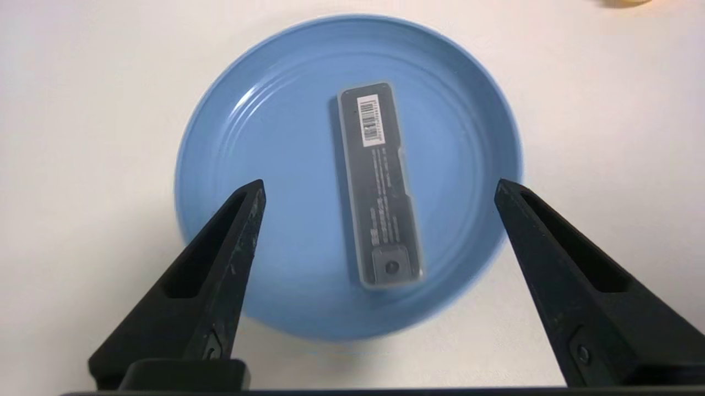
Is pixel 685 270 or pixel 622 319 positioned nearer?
pixel 622 319

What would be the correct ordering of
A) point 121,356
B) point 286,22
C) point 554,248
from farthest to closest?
point 286,22, point 554,248, point 121,356

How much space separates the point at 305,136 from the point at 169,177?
103 mm

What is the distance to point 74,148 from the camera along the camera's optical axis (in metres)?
0.271

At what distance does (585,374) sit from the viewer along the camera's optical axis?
0.255ft

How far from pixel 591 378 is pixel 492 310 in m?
0.120

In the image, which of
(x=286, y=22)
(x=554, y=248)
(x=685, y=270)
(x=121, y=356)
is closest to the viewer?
(x=121, y=356)

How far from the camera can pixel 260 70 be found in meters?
0.243

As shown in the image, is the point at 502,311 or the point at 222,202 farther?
the point at 222,202

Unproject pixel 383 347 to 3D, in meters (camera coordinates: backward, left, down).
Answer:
(-0.193, -0.017, 0.081)

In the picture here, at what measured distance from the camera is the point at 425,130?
22.6cm

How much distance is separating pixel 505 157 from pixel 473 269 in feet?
0.215

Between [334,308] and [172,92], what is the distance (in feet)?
0.691

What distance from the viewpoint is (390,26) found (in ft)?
0.765

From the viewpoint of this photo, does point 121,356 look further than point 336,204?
No

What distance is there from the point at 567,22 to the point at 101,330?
0.370 m

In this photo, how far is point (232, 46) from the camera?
28.1 cm

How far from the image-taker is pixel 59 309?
0.229 metres

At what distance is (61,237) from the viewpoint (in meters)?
0.247

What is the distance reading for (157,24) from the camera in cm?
30.2

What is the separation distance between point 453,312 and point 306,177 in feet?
0.389

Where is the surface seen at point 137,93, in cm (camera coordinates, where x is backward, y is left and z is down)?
(-28.0, 17.1, -8.5)

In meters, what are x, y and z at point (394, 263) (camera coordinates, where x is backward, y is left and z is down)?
(-0.187, -0.022, 0.033)
